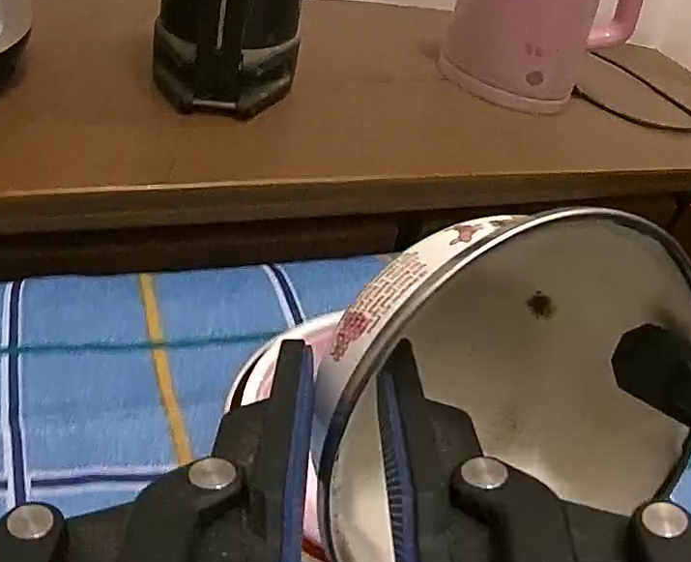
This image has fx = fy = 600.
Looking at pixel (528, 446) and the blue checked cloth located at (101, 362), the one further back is the blue checked cloth located at (101, 362).
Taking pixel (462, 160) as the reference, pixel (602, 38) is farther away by 10.6 cm.
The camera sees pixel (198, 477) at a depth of 8.1 cm.
